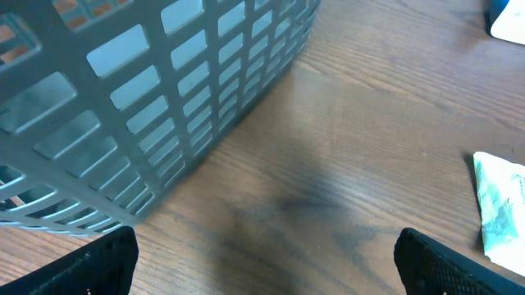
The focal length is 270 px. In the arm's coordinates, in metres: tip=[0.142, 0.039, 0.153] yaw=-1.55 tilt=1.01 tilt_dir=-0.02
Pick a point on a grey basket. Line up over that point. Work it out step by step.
Grey basket: pixel (104, 163)
Where the gripper would land: (249, 282)
Error right in the picture: about -0.082 m
Error up in the picture: about 0.045 m
Picture right, in the arm's axes = (cos(yaw), sin(yaw)) = (cos(-1.55), sin(-1.55)) = (0.021, -1.000)
Picture up, in the arm's axes = (-sin(yaw), cos(yaw)) = (1.000, 0.021)
Move = error right * picture right + error up * picture up = -0.082 * (0.021, -1.000) + 0.045 * (1.000, 0.021) = (0.043, 0.083) m
Goal = tip + move = (0.142, 0.039) + (0.043, 0.083) = (0.185, 0.122) m
Length of the move = sqrt(0.043^2 + 0.083^2) = 0.093 m
Lined up already (within 0.02 m)? 0.093 >= 0.02, so no
